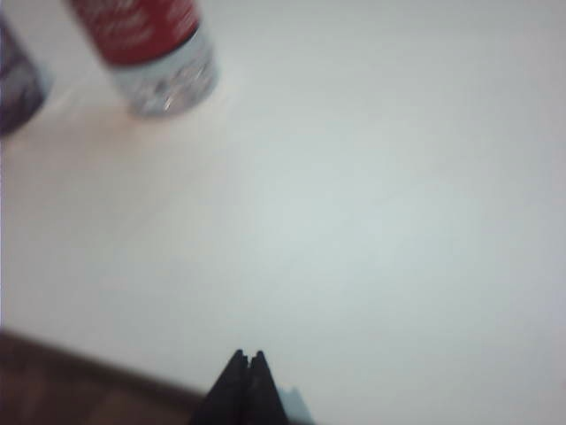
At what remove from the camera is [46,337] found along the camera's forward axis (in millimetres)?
172

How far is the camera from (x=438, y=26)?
24.1 centimetres

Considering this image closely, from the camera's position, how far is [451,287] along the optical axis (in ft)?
0.491

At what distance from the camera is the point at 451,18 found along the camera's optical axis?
0.798ft

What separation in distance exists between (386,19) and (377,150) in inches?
4.41

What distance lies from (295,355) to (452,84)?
0.158 metres

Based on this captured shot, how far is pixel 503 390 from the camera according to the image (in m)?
0.128

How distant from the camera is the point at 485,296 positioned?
145 mm

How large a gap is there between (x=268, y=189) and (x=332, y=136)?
4.4 centimetres

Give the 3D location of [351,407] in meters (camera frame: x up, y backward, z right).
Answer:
(-0.065, -0.133, 0.021)

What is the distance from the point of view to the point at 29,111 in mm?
270

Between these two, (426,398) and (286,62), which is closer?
(426,398)

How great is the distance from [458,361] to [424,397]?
1.7 cm

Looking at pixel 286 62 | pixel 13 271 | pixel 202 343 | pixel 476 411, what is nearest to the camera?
pixel 476 411

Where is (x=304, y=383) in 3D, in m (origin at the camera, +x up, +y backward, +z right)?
(-0.060, -0.141, 0.006)

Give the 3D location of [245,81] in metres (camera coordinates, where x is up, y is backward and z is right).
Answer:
(0.080, -0.248, -0.026)

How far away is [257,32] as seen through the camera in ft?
0.912

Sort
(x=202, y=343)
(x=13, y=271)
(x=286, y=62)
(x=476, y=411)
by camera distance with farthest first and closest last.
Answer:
(x=286, y=62) → (x=13, y=271) → (x=202, y=343) → (x=476, y=411)

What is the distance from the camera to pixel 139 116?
0.251m

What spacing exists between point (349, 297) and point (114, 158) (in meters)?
0.159

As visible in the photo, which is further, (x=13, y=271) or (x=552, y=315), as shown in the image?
(x=13, y=271)

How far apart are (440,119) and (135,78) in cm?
16.7

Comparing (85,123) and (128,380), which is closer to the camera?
(128,380)
